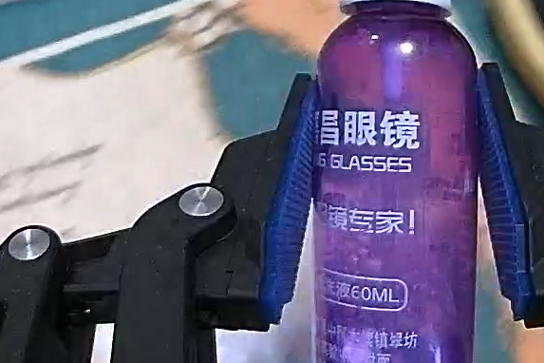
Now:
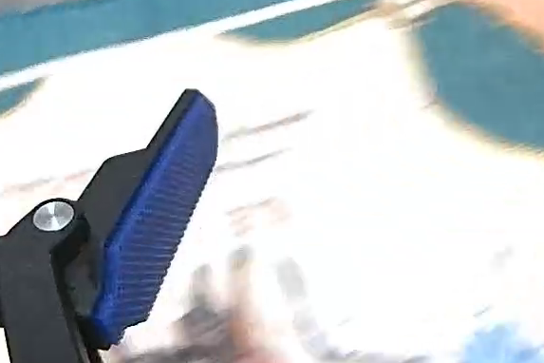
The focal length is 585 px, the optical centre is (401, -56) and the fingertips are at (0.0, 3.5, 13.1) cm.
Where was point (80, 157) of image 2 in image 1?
out of view
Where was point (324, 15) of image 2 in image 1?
[118, 45]
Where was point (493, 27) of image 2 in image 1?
[281, 53]
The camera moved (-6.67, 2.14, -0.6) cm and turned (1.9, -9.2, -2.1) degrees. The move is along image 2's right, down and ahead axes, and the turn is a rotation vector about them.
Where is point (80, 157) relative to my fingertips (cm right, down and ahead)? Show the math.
Match in image 1: out of view, so can't triangulate
Estimated depth ~ 24.5 cm
Right of the camera ~ -15.9 cm
Down from the camera ~ 10.6 cm
Offset = (right, down, depth) - fingertips = (-15.9, 10.6, 24.5) - (0.0, 3.5, 13.1) = (-15.9, 7.1, 11.4) cm
Between the fingers? no
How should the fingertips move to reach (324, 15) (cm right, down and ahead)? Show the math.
Match in image 1: (118, 45)
Lens distortion: too large to triangulate
Estimated depth ~ 31.5 cm
Right of the camera = (x - centre x) * depth / focal length = (324 - 401) * 31.5 / 585 = -4.1 cm
Down from the camera = (y - centre y) * depth / focal length = (15 - (-56)) * 31.5 / 585 = 3.8 cm
Offset = (right, down, depth) - fingertips = (-4.1, 3.8, 31.5) - (0.0, 3.5, 13.1) = (-4.1, 0.3, 18.4) cm
Between the fingers? no
